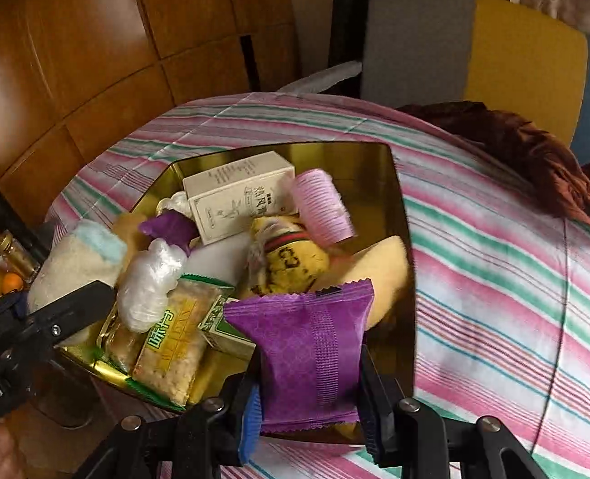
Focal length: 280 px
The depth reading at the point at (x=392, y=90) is 844 mm.
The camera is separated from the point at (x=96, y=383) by 197 mm.
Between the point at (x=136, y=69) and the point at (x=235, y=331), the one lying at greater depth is the point at (x=136, y=69).
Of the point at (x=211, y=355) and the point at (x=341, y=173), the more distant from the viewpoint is the point at (x=341, y=173).
